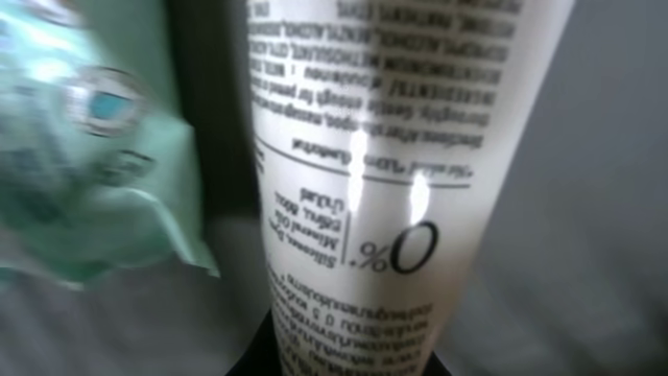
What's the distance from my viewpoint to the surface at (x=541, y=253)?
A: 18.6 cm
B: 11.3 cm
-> B
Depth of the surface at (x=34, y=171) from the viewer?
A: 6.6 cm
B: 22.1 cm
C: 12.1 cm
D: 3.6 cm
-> A
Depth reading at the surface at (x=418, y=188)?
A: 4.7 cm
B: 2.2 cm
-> A
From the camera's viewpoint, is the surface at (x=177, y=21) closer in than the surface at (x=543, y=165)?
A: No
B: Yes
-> B
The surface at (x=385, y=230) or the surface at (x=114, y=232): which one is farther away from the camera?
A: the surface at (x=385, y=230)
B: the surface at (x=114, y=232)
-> B
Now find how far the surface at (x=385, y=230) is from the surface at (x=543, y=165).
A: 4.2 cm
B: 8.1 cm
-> B
